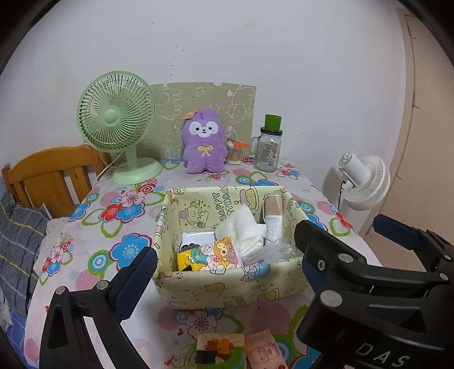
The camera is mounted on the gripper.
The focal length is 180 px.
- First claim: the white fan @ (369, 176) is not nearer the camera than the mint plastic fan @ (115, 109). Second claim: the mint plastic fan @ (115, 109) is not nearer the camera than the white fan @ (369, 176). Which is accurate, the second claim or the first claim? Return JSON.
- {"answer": "the first claim"}
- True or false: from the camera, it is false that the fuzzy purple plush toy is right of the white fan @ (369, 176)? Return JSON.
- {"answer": "true"}
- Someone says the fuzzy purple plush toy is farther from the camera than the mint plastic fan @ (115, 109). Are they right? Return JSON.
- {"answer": "yes"}
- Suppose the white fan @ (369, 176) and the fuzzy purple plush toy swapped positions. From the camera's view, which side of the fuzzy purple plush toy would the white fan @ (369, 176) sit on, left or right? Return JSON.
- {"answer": "left"}
